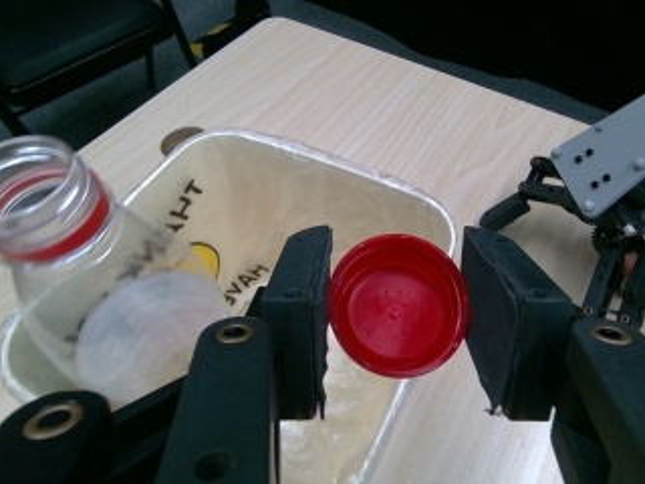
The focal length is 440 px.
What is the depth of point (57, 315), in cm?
14.6
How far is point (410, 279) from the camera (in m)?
0.100
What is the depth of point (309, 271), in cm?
8.7
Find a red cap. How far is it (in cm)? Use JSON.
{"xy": [398, 319], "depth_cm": 9.6}
